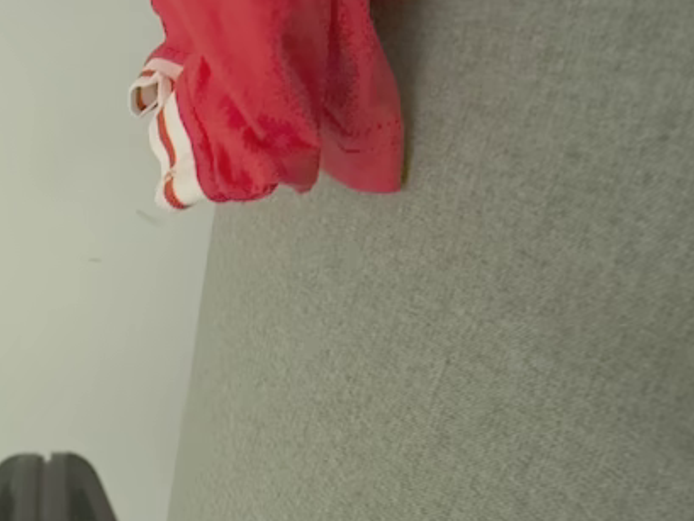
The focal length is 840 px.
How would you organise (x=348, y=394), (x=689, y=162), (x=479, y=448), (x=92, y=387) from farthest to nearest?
(x=92, y=387) > (x=348, y=394) > (x=479, y=448) > (x=689, y=162)

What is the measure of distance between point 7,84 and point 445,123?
38.0 cm

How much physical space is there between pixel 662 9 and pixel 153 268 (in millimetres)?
462

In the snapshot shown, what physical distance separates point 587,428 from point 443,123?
0.276 feet

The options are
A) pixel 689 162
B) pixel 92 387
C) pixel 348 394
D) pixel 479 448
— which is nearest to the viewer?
pixel 689 162

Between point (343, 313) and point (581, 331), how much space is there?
3.71 inches

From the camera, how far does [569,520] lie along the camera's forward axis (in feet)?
0.583

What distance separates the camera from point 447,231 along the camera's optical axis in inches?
8.65

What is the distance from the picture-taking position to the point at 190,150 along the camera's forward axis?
0.229 m

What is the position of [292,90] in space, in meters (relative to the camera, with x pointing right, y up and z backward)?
(-0.013, 0.039, -0.209)

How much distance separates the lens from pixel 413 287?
23.1cm

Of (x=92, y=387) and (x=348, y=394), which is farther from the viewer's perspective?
(x=92, y=387)

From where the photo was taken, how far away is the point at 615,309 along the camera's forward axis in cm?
17.5

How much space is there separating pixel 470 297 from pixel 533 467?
42 mm

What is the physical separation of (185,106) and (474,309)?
0.093 meters

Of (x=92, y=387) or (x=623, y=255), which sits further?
(x=92, y=387)

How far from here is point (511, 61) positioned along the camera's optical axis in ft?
0.672

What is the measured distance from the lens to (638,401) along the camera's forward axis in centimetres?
16.8

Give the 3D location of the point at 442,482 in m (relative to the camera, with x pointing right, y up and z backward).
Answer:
(0.022, -0.053, -0.212)

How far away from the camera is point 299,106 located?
0.210 m

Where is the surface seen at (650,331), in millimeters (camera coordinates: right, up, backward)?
(50, -13, -167)

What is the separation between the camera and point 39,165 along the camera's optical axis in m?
0.539
